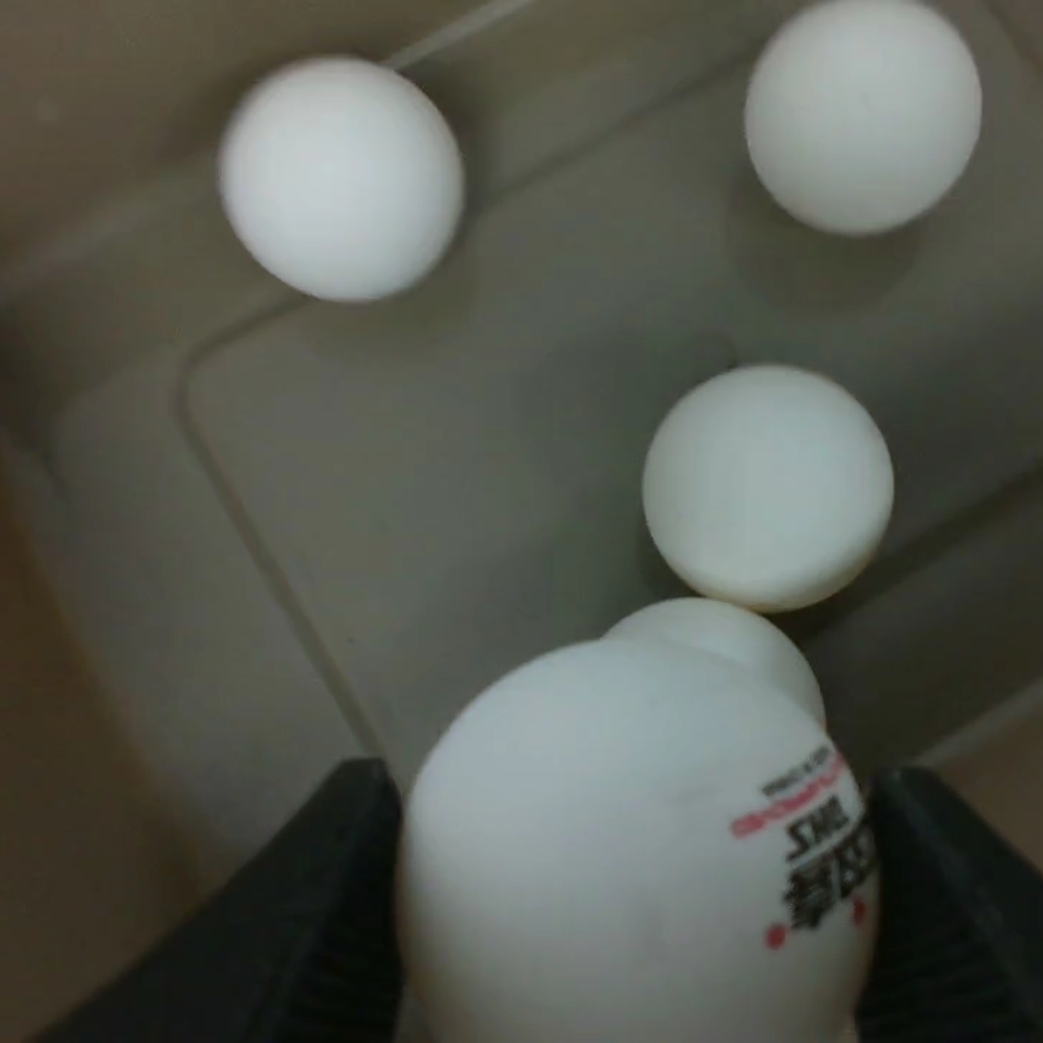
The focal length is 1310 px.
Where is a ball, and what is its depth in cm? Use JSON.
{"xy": [339, 149], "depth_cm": 19.7}
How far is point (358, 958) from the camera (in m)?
0.099
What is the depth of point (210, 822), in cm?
20.8
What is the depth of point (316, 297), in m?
0.222
